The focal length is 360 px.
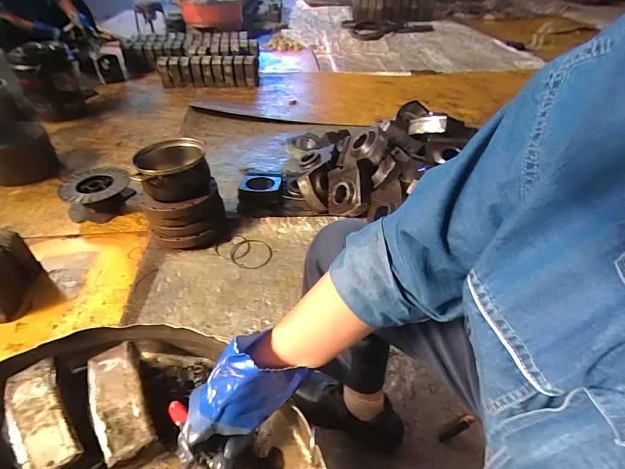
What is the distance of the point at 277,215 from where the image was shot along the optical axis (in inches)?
54.85

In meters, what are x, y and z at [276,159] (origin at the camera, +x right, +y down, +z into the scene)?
(-0.178, -0.372, 1.786)

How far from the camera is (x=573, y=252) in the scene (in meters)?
0.217

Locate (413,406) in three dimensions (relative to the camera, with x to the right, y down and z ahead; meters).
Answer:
(0.243, 0.413, 0.866)

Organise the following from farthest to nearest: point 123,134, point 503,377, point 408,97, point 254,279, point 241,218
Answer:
point 408,97
point 123,134
point 241,218
point 254,279
point 503,377

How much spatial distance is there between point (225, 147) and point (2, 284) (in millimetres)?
1117

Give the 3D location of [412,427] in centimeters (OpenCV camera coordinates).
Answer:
(23.2, 44.5, 83.2)

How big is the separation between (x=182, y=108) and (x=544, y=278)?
7.992 ft

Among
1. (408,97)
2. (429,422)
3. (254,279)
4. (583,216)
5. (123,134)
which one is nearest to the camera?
(583,216)

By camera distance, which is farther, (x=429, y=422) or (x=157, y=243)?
(x=157, y=243)

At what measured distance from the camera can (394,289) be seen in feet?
1.178

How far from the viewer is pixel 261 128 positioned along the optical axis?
205.8cm

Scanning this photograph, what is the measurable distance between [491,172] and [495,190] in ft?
0.049

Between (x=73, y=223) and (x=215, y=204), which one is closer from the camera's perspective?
(x=215, y=204)

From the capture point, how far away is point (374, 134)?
1431 mm

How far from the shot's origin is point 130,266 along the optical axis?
122.8 cm

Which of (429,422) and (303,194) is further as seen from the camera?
(303,194)

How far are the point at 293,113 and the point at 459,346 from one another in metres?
2.044

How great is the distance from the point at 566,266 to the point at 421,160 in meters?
1.228

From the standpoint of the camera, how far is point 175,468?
1.604ft

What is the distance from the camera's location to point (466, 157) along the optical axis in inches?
11.50

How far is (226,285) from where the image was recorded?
1.143 m

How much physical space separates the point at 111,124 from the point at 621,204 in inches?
99.42
